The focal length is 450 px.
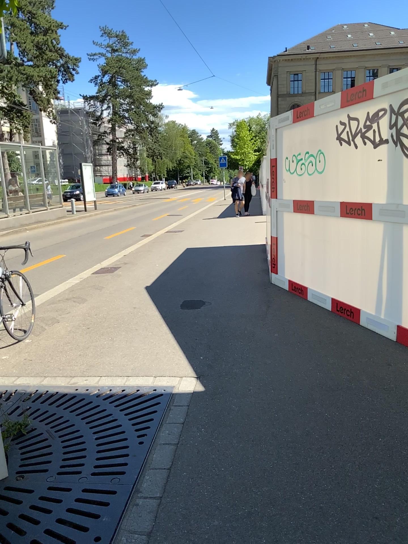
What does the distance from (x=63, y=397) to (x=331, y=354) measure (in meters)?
2.03

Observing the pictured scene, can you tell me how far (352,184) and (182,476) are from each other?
3.00 m

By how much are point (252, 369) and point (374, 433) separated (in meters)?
1.09

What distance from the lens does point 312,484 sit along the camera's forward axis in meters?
2.09

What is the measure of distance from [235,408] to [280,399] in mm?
300

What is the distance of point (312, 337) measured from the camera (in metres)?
3.98

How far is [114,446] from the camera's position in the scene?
2.53 m

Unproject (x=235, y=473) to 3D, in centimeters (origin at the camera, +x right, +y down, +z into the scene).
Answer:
(15, 99, 220)

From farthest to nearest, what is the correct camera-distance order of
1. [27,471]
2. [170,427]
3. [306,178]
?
[306,178] → [170,427] → [27,471]

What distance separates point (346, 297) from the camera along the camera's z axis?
4.48 metres

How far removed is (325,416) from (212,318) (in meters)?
2.16

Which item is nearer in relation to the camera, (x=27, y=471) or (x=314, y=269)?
(x=27, y=471)

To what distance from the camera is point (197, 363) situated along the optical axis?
3.60 meters

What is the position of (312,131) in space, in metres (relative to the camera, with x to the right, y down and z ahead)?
(1.11, -1.44, 4.69)

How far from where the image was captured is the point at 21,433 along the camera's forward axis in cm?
265

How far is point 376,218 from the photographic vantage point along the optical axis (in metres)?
3.86

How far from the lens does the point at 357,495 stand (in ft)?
6.58

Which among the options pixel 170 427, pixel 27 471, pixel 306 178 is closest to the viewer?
pixel 27 471

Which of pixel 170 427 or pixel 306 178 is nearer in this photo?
pixel 170 427

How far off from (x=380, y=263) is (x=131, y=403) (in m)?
2.38

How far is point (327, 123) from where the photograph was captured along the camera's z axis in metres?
4.43

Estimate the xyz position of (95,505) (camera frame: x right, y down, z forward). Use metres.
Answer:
(-0.50, 1.08, 2.09)

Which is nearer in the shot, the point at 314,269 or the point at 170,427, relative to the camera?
the point at 170,427
